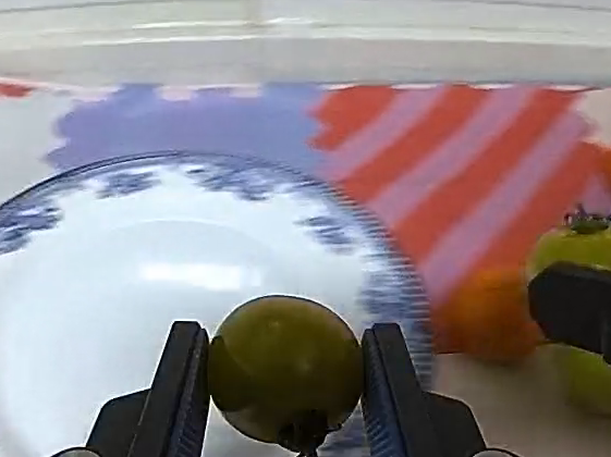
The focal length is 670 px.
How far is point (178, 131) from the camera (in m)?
0.378
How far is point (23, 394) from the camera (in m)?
0.243
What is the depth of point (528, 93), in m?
0.405
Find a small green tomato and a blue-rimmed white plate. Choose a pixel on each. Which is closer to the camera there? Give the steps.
Small green tomato: pixel (284, 375), depth ≈ 11.2 cm
Blue-rimmed white plate: pixel (75, 305), depth ≈ 28.0 cm
Depths: 11.2 < 28.0
Closer: small green tomato
